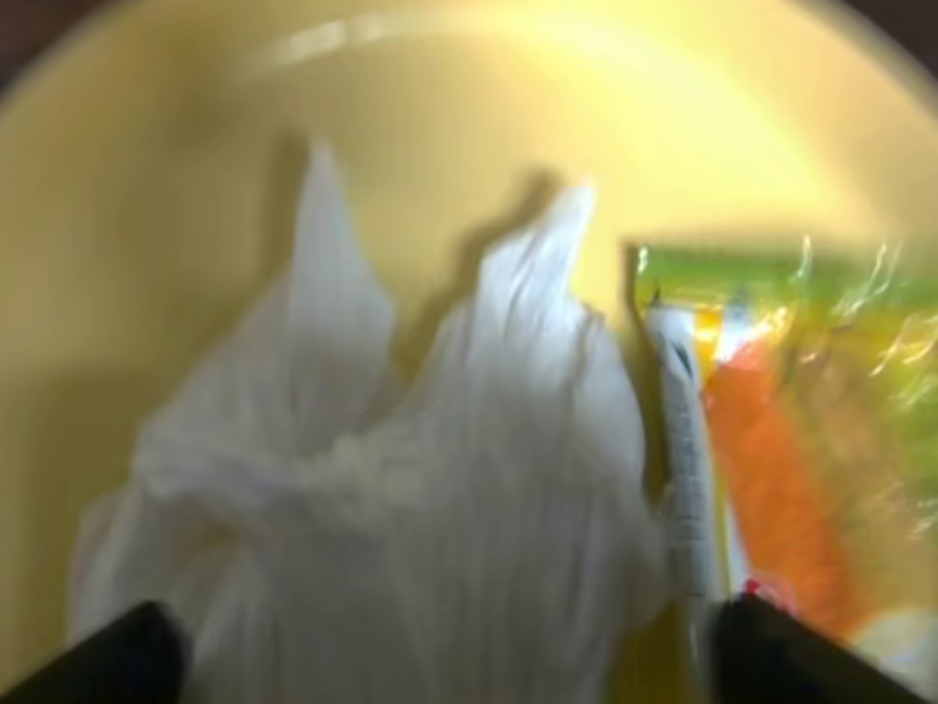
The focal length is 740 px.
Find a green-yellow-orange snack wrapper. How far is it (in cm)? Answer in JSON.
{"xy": [819, 445], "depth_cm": 11.9}
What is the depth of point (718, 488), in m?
0.12
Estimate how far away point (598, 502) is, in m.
0.11
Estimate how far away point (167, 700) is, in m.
0.09
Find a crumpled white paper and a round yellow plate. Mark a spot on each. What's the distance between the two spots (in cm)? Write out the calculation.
Crumpled white paper: pixel (391, 513), depth ≈ 10.1 cm
Round yellow plate: pixel (52, 265), depth ≈ 12.0 cm
Difference across the image ≈ 6.8 cm
Depth difference = 12.0 − 10.1 = 1.9 cm
Straight-line distance = √(difference across the image² + depth difference²) = √(6.8² + 1.9²) = 7.1 cm
